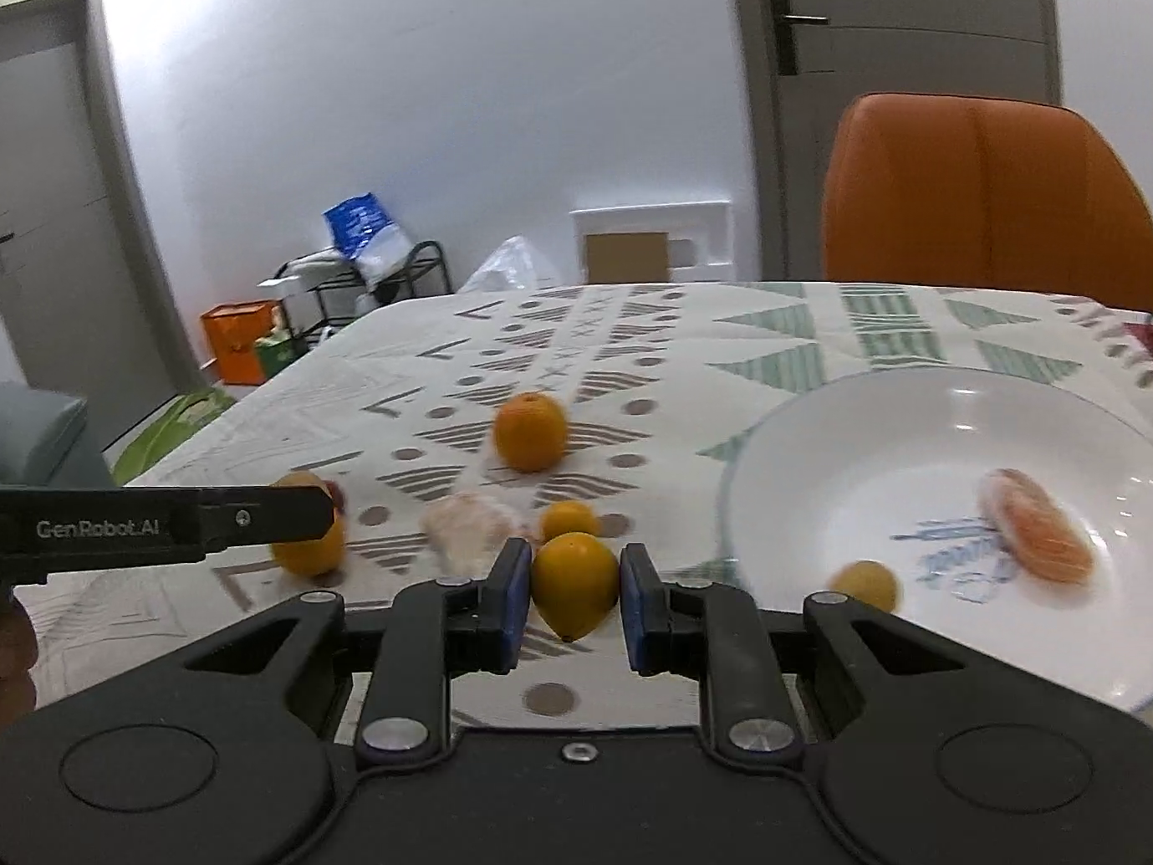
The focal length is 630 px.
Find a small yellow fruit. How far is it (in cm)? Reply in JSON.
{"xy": [568, 515], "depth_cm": 26.0}
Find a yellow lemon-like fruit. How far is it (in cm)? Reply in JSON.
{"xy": [573, 583], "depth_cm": 12.3}
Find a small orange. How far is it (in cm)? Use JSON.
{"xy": [531, 421], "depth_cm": 31.7}
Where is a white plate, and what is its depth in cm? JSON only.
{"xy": [861, 466], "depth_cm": 26.5}
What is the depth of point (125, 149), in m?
1.942
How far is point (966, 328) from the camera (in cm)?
38.1
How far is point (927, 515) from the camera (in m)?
0.238
